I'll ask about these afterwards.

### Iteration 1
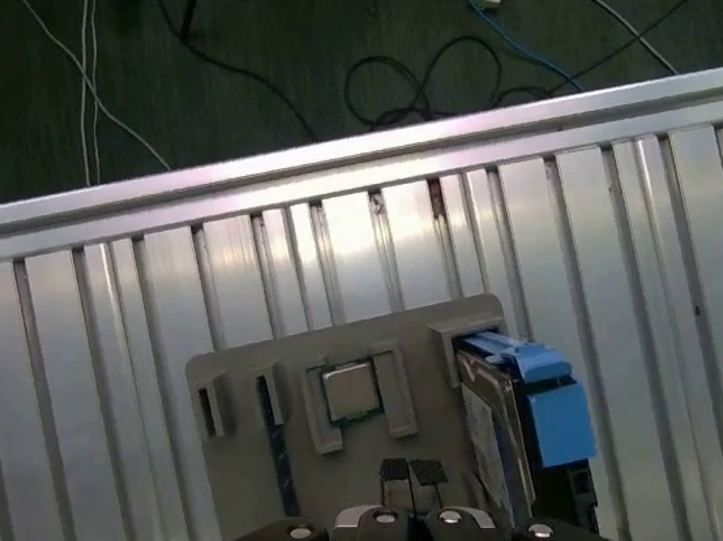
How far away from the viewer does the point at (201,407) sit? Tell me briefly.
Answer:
It's roughly 0.310 metres from the lens.
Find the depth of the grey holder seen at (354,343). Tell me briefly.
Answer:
It's roughly 0.331 metres from the lens.
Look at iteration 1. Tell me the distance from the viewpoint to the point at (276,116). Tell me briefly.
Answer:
Close to 1.209 metres.

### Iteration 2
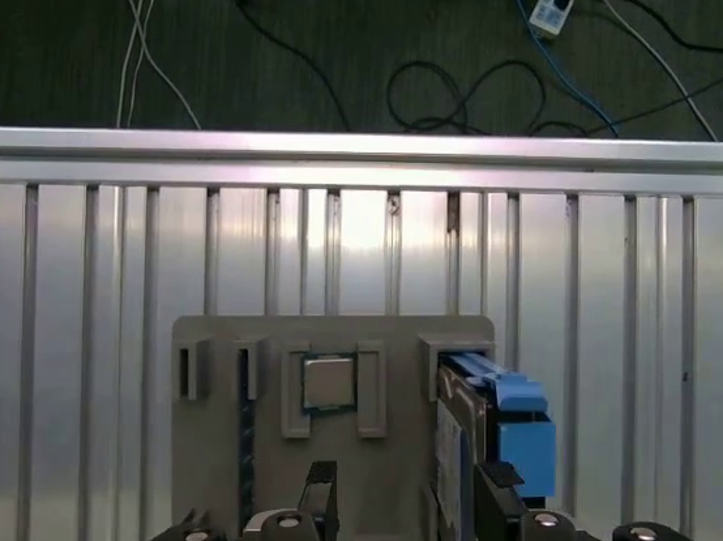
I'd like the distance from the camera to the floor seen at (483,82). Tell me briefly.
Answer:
Depth: 1.205 metres.
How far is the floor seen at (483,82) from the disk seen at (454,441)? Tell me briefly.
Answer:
It comes to 1.125 metres.
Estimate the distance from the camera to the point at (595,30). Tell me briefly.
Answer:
The depth is 1.207 metres.
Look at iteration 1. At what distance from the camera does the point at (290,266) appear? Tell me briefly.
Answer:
The camera is 0.344 metres from the point at (290,266).
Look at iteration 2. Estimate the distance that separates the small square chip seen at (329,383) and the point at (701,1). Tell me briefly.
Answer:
1.414 metres or so.

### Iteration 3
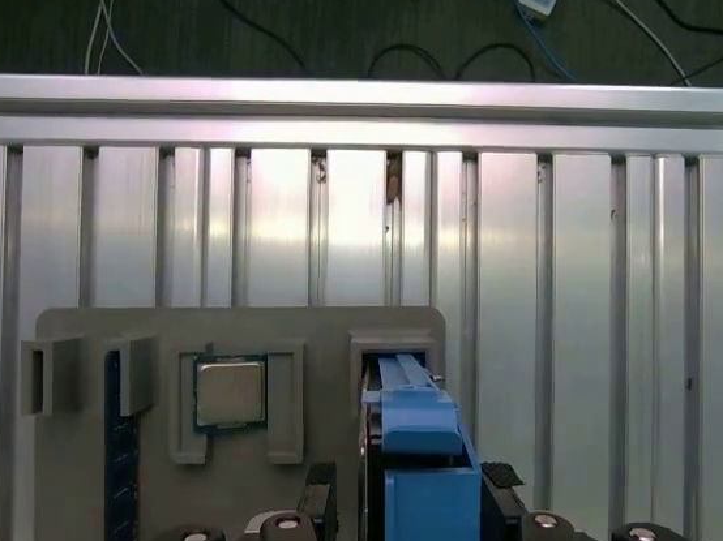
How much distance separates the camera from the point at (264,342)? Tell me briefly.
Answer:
Looks like 0.260 metres.
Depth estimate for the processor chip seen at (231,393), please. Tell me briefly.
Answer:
Depth: 0.251 metres.
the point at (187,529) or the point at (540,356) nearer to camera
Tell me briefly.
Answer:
The closer one is the point at (187,529).

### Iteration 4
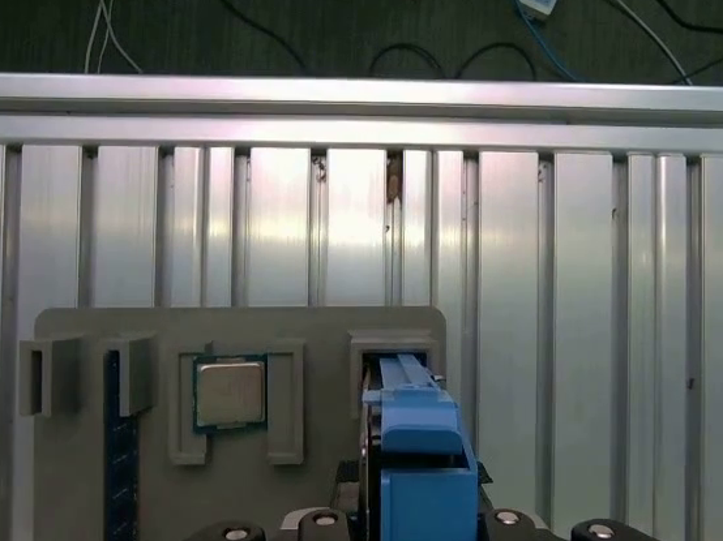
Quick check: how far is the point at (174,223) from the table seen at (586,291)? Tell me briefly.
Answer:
Approximately 0.219 metres.
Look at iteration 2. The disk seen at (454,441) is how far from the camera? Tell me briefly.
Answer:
It's 0.234 metres away.
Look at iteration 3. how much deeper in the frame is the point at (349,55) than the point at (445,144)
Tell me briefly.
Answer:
Roughly 0.864 metres farther from the camera.
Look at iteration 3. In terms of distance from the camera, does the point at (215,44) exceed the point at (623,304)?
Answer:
yes
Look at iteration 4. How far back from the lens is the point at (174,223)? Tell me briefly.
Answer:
Looks like 0.273 metres.
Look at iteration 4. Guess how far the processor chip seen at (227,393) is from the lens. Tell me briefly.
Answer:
Estimated at 0.250 metres.
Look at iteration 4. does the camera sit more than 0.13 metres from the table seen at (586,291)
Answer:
yes
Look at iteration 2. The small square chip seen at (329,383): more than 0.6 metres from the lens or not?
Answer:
no
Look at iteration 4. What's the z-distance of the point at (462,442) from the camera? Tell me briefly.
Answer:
Around 0.117 metres.
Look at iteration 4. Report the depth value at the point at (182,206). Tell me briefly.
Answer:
Roughly 0.273 metres from the viewpoint.
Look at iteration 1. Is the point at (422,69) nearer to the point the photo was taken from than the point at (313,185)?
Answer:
no
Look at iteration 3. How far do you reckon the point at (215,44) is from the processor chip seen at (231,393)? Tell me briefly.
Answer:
I get 1.081 metres.
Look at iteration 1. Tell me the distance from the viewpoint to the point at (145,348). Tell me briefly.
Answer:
About 0.342 metres.
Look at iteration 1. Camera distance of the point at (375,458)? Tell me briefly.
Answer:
That's 0.326 metres.
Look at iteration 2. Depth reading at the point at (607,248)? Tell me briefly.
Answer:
Somewhere near 0.343 metres.
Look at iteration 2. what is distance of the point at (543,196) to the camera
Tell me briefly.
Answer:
0.345 metres from the camera.
